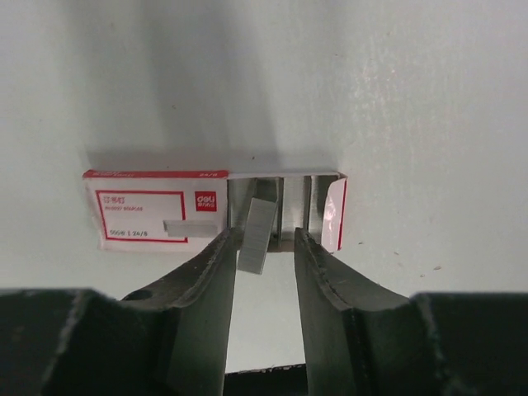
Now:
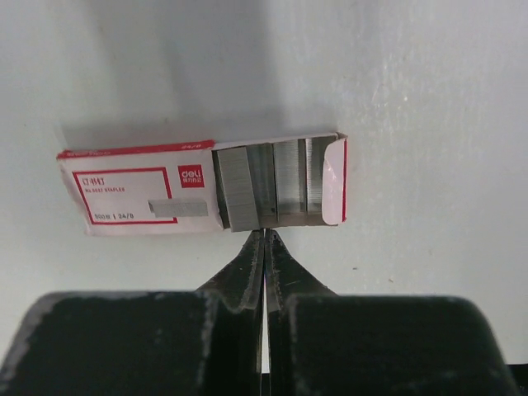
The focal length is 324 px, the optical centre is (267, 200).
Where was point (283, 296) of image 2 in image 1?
on the gripper
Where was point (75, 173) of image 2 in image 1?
[98, 191]
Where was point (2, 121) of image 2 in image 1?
[29, 146]
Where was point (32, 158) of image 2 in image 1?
[54, 180]
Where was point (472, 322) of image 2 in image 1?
on the gripper
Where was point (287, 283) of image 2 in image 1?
on the gripper
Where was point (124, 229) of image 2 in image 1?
[138, 247]
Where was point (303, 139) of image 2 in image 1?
moved
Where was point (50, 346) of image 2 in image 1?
on the gripper
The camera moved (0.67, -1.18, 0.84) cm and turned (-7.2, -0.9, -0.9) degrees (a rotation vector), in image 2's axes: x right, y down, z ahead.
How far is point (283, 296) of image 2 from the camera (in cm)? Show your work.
In image 1: it moves with the camera, so can't triangulate
Depth by eye ≈ 7.4 cm
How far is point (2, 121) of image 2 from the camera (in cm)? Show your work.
In image 1: (29, 146)
Lens distortion: small
Without the rotation = (29, 146) rotated by (7.2, 0.9, 0.9) degrees = (31, 100)
Disparity in x = 31 - 2 = 29 px
Pixels from centre = 31 - 267 = -236 px
Depth = (focal length × move right - pixels from centre × move ahead) / disparity = (324 × 0.67 - (-236) × 0.84) / 29 = (217.08 - (-198.24)) / 29 = 415.32 / 29 = 14.3 cm
